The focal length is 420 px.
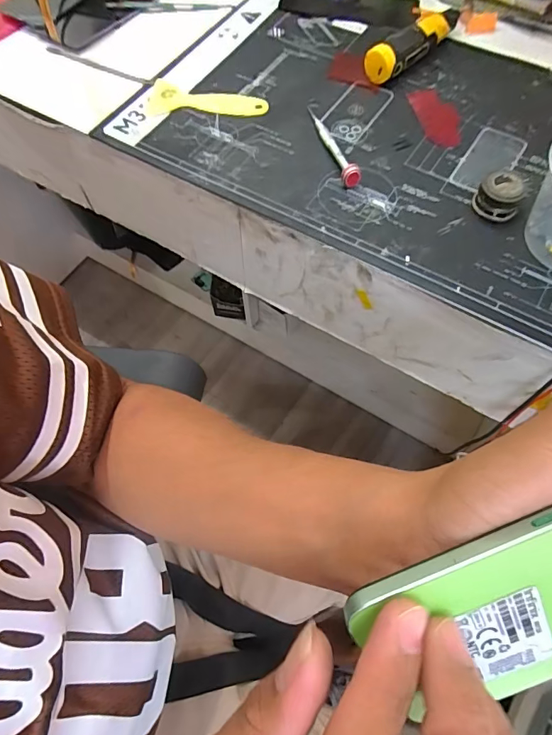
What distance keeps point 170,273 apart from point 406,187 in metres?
0.949

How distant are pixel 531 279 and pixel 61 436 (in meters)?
0.376

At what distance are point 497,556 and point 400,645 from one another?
38 mm

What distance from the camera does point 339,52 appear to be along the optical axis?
0.546 meters

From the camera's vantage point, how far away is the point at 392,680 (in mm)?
101

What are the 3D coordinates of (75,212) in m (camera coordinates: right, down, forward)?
(-0.569, -0.415, 1.289)

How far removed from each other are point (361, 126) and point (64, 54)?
0.344 meters

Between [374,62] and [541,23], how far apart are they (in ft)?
0.689

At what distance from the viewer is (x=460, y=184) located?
0.429 m

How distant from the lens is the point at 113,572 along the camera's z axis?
0.288m

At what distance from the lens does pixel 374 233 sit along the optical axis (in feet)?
1.316

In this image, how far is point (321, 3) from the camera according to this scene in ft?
1.964

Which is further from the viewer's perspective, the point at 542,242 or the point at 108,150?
the point at 108,150

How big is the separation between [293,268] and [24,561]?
34.7 cm

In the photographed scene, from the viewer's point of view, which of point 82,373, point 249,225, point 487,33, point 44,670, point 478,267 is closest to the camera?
point 44,670

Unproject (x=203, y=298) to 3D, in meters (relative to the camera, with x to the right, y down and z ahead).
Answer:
(-0.210, -0.176, 1.263)

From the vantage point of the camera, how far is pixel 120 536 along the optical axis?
0.299m

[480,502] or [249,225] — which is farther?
[249,225]

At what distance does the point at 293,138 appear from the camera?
470 millimetres

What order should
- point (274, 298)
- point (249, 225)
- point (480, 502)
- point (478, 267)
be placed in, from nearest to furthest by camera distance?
point (480, 502) < point (478, 267) < point (249, 225) < point (274, 298)

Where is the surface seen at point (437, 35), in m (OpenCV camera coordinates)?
(0.174, -0.346, 0.525)

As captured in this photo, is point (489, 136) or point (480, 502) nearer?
point (480, 502)

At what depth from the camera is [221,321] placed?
124.2 cm
